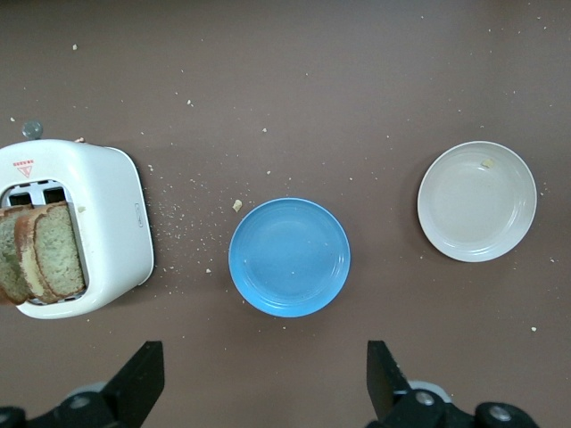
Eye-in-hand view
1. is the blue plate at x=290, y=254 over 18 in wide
no
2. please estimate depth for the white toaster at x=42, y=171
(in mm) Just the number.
409
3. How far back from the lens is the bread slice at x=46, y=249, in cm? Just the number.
37.8
